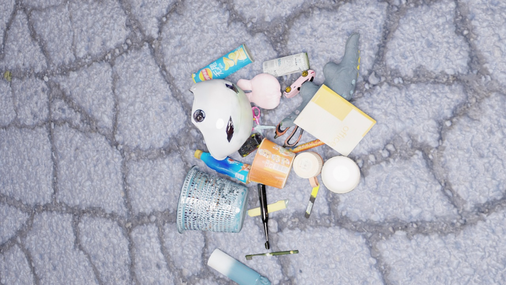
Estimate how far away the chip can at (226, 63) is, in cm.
124.1
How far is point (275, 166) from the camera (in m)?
1.091
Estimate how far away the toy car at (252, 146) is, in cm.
122.3
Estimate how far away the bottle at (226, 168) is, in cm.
123.9
